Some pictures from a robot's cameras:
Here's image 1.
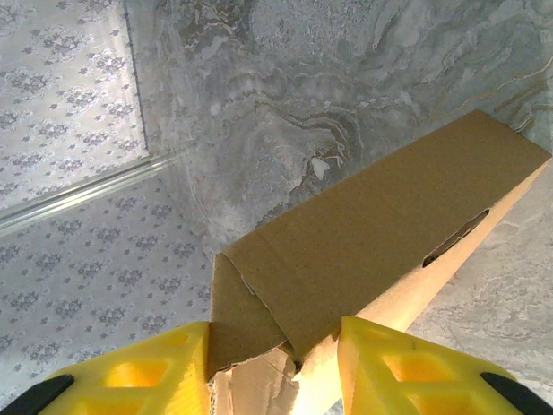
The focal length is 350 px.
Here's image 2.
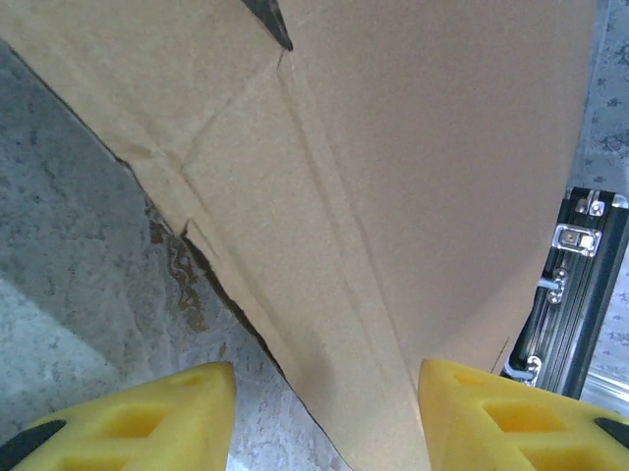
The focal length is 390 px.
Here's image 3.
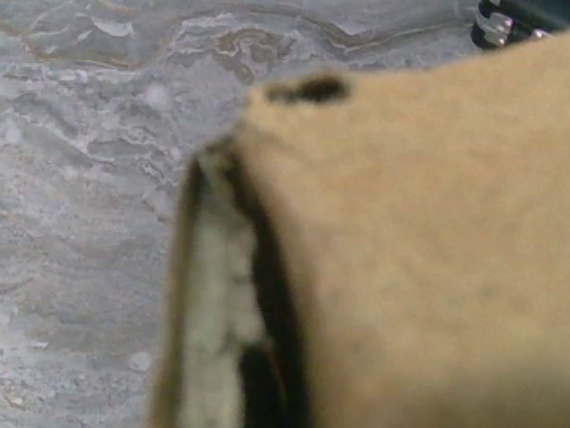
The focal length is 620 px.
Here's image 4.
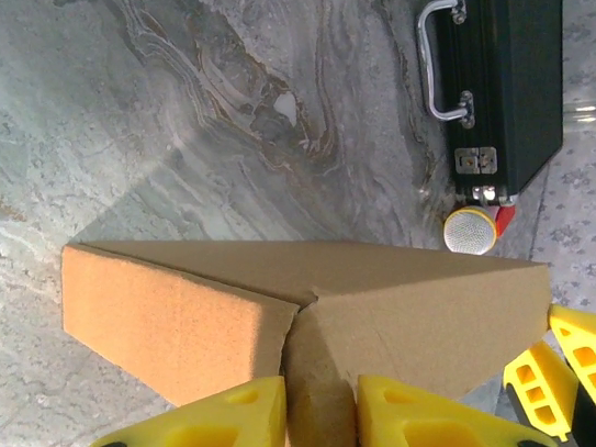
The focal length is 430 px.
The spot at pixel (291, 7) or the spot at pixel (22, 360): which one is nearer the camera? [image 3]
The spot at pixel (22, 360)
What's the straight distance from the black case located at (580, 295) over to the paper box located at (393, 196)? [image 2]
0.325 m
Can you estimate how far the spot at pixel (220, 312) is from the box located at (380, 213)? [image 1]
0.060 m
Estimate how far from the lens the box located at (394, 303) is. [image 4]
0.124 m
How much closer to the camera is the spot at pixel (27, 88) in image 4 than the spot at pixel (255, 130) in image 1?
0.173 m
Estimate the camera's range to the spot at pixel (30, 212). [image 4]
0.177 m
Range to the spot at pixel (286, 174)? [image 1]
0.334 m
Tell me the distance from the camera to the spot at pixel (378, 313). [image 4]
0.117 m
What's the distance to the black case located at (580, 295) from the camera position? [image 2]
0.373 m
